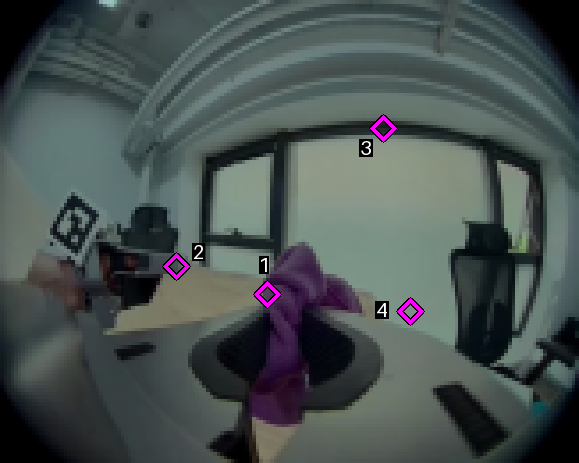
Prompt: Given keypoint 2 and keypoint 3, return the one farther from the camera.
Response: Keypoint 3 is further.

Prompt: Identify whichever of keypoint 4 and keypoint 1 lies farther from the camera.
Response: My answer is keypoint 4.

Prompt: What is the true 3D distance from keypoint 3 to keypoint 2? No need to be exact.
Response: About 46 in, straight-line.

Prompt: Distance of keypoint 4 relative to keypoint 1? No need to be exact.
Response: Roughly 45 in in a straight line.

